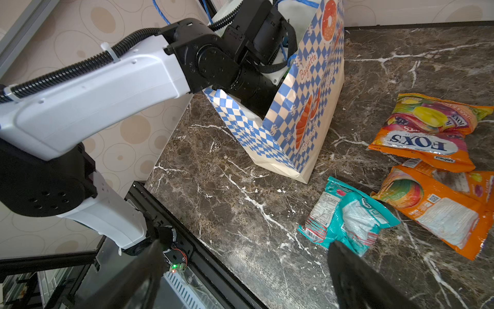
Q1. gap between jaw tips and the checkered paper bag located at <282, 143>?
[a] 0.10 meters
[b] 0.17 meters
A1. b

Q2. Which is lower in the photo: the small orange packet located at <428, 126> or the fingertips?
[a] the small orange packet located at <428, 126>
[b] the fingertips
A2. b

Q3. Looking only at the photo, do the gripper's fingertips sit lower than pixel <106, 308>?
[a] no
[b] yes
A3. a

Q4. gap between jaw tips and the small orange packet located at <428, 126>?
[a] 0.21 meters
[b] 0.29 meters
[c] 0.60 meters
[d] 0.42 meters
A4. d

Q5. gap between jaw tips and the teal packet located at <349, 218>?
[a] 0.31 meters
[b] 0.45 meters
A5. a

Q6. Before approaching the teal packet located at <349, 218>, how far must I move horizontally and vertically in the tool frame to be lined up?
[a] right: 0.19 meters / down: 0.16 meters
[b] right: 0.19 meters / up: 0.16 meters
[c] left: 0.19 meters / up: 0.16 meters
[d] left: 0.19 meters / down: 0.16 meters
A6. a

